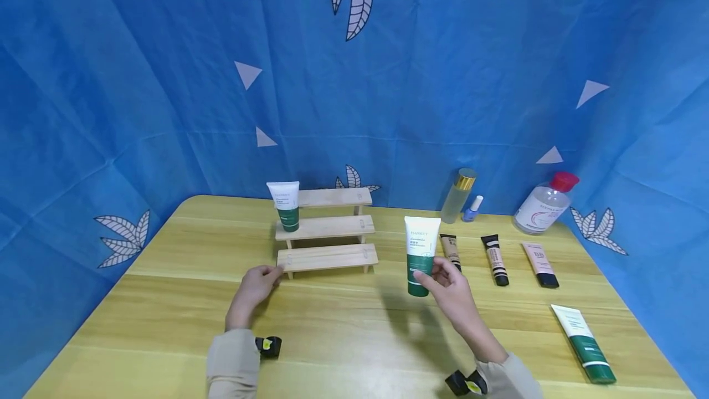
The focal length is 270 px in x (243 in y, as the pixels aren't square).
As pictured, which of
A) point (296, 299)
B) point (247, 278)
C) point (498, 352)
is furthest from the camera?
point (296, 299)

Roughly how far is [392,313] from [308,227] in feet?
0.800

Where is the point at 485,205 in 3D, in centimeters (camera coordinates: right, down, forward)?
(34.2, 1.8, 69.1)

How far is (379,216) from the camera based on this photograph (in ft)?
2.583

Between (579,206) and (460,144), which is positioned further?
(579,206)

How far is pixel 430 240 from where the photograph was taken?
0.408 meters

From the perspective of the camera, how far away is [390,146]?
0.601 meters

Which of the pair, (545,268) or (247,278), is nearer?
(247,278)

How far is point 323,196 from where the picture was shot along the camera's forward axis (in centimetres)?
56.5

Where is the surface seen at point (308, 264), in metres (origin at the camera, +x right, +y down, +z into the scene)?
(-0.086, 0.144, 0.535)

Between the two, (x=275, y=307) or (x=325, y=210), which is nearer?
(x=275, y=307)

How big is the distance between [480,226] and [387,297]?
1.074 feet

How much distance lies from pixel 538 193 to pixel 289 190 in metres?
0.564

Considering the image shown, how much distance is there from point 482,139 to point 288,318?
549 mm

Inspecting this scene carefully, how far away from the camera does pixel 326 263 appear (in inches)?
21.20

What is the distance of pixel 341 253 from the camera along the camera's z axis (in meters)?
0.555

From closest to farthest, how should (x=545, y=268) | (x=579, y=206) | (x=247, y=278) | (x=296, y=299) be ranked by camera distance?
(x=247, y=278), (x=296, y=299), (x=545, y=268), (x=579, y=206)

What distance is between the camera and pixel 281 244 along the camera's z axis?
62.5cm

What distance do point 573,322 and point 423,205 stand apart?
38.1 centimetres

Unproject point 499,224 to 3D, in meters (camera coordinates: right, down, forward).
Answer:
(0.377, 0.073, 0.687)

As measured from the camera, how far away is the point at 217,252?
1.939 ft

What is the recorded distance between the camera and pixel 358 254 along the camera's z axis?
0.552 metres

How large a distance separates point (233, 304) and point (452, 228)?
510mm
